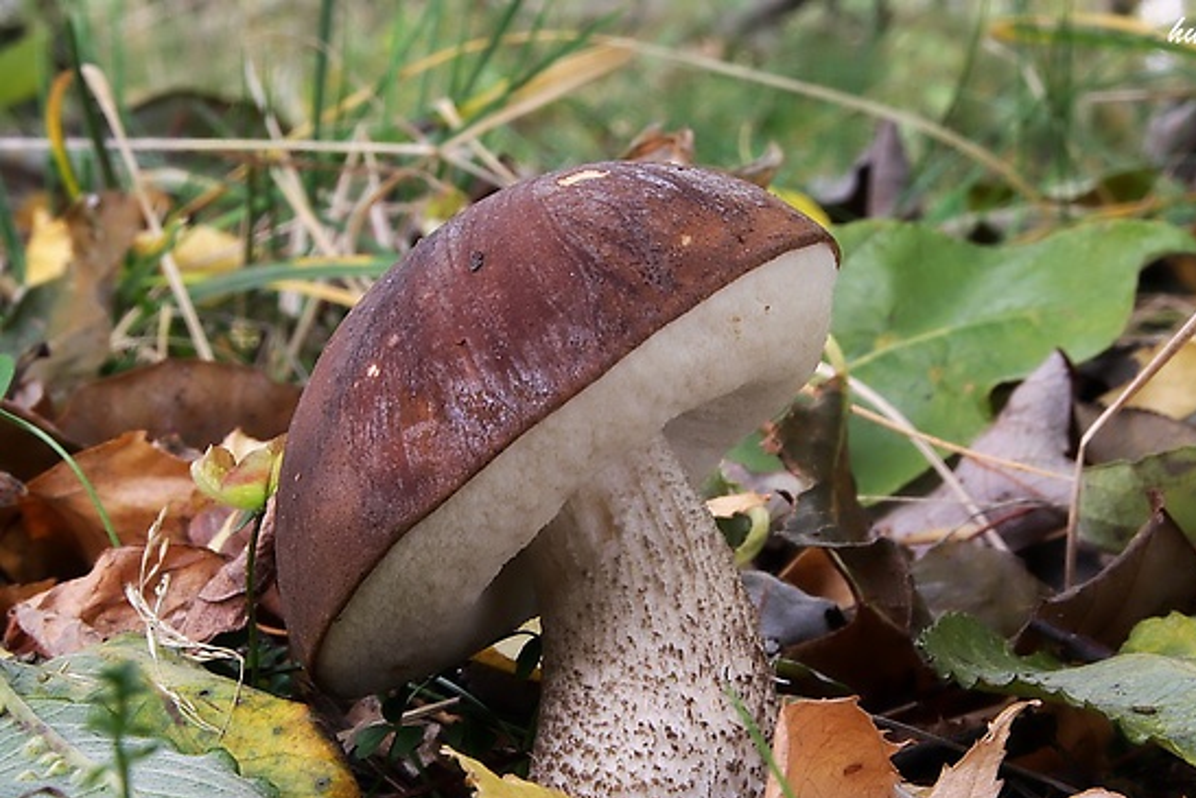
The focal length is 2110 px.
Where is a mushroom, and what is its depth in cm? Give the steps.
Pixel: (565, 471)
Edge pixels: (538, 779), (591, 169)
Size in pixels = √((591 - 538)² + (779 - 169)²) = 612 px
True size ≈ 10.1 cm
Distance from the camera = focal length × true size / size in pixels = 2110 × 10.1 / 612 = 34.8 cm
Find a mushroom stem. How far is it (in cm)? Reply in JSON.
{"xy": [650, 656], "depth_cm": 37.8}
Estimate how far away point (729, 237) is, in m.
0.34
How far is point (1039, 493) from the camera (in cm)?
48.5
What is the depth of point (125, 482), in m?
0.46
